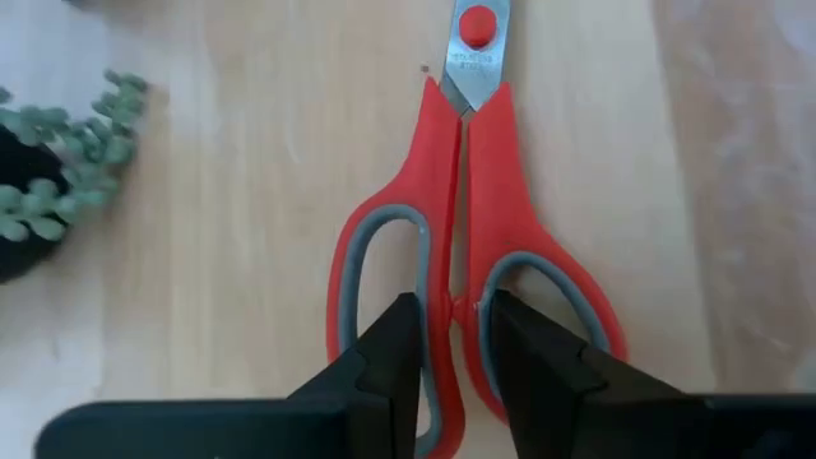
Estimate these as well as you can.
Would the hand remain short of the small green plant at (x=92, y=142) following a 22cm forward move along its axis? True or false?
false
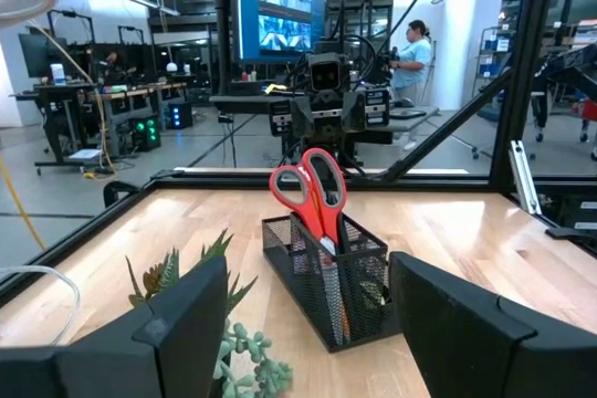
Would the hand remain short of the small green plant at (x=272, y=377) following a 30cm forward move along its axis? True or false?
false
